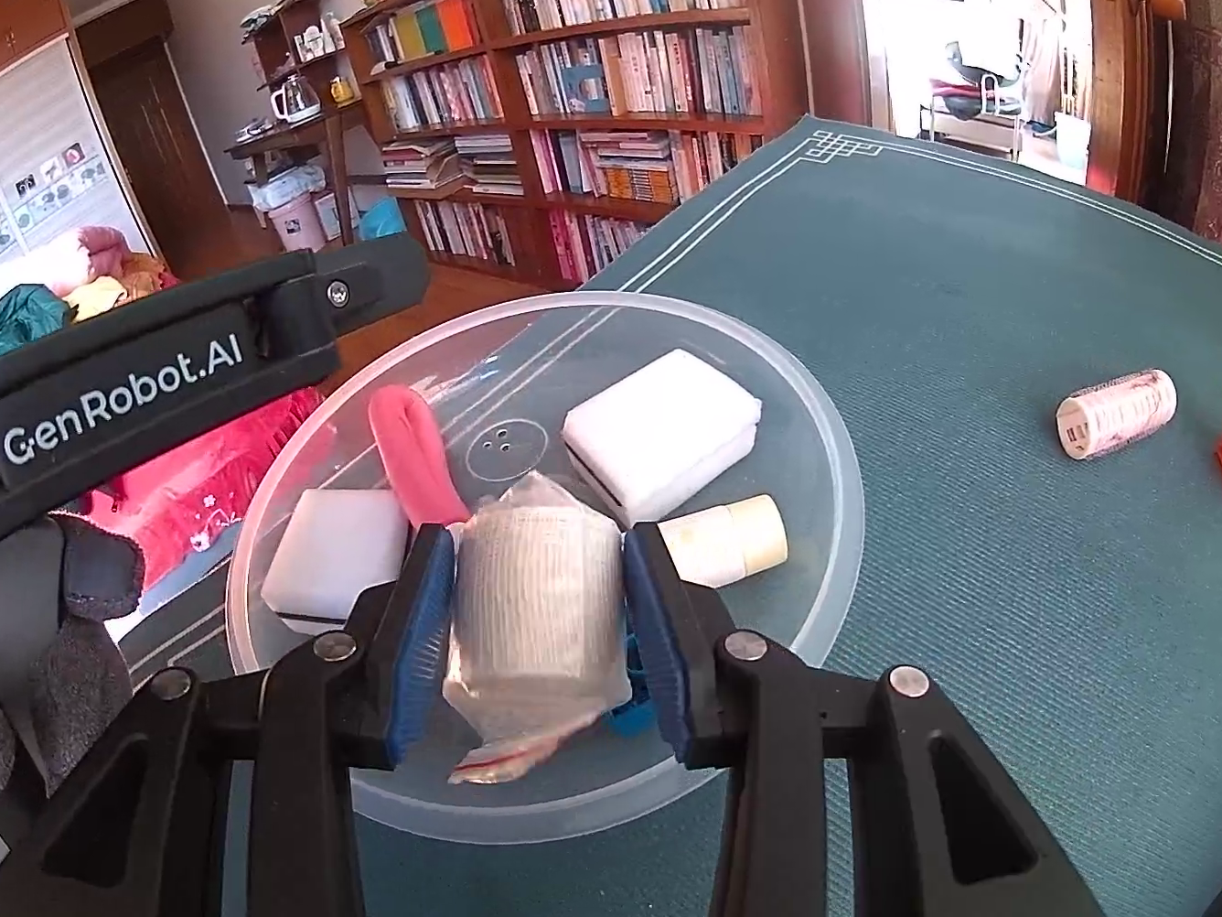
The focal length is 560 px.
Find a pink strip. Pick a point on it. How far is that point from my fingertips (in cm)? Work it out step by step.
Where the fingertips would meet: pixel (536, 551), depth ≈ 12.9 cm
Pink strip: pixel (415, 462), depth ≈ 20.5 cm
Forward = object depth - fingertip depth = 20.5 - 12.9 = 7.6 cm
Right of the fingertips ≈ -4.4 cm
Down from the fingertips ≈ -1.2 cm
Total distance = √(forward² + right² + down²) = √(7.6² + (-4.4)² + (-1.2)²) = 8.9 cm
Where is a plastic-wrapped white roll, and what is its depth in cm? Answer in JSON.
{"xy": [534, 590], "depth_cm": 9.8}
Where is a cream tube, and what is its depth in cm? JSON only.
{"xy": [726, 540], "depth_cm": 15.7}
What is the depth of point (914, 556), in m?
0.150
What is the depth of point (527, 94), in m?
1.448
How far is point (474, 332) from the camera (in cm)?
26.7
